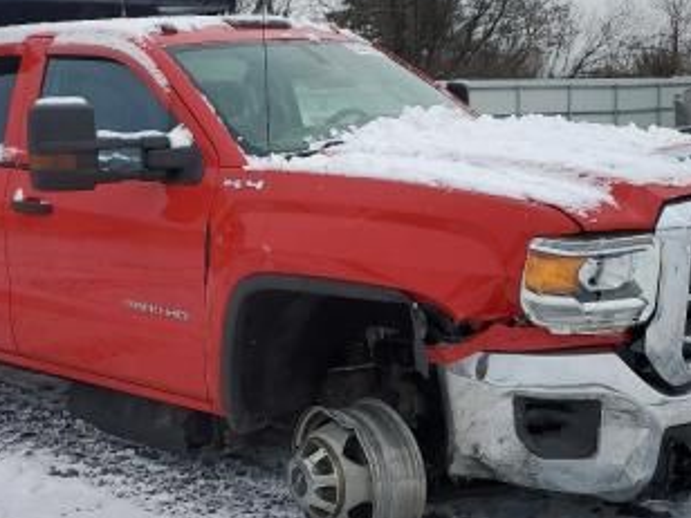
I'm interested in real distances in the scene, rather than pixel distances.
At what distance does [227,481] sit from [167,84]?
1.65 m

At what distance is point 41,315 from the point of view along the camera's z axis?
4.88 m

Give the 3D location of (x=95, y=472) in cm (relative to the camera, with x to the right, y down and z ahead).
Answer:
(-107, 92, 492)

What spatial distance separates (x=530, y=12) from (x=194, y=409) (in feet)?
164

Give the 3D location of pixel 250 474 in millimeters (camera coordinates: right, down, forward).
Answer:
(-404, 916, 4941)

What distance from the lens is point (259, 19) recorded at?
17.0ft

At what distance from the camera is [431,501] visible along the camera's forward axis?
446 cm

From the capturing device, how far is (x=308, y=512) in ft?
13.6

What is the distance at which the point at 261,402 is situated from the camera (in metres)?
4.26

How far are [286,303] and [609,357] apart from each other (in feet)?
3.86

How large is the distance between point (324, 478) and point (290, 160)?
44.0 inches

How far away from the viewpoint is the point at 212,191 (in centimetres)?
420

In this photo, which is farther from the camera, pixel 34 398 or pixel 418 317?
pixel 34 398

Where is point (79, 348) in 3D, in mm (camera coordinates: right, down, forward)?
(-1101, 371, 4766)

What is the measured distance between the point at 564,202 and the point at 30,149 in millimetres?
1798

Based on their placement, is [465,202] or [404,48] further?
[404,48]

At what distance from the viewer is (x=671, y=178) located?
377cm

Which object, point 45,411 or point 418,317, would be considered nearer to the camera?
point 418,317

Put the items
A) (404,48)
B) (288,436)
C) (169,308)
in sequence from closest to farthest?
(169,308), (288,436), (404,48)

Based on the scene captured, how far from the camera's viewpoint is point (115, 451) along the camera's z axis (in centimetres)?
520

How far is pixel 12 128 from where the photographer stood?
5.03 m

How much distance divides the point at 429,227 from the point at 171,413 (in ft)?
5.16

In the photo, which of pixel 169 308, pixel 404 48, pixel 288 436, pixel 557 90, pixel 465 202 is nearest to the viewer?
pixel 465 202
